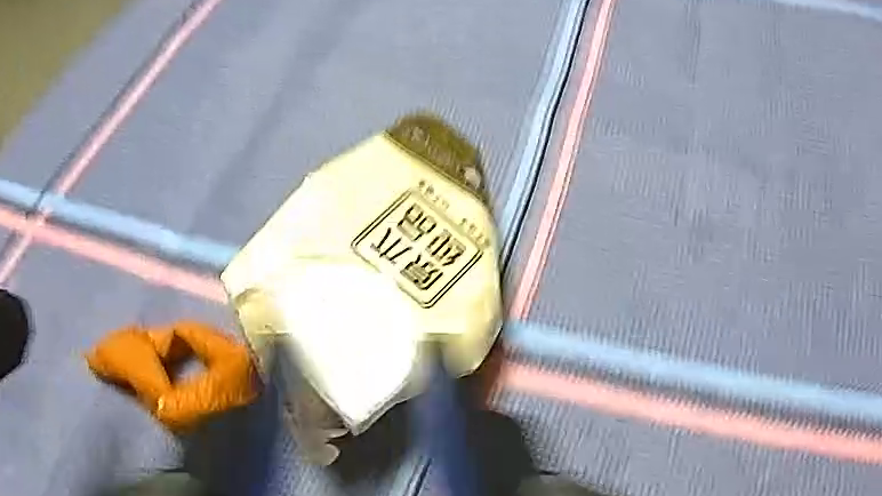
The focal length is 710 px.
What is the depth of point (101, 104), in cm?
26.5
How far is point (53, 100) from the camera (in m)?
0.28
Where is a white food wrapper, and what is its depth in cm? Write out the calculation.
Pixel: (378, 261)
Endpoints: (257, 348), (490, 214)
Span in pixels = sqrt((490 - 257)**2 + (348 - 214)**2) = 269 px
Physical span ~ 6.1 cm
Distance from the camera = focal length * physical span / span in pixels = 710 * 6.1 / 269 = 16.1 cm
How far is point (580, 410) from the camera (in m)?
0.15
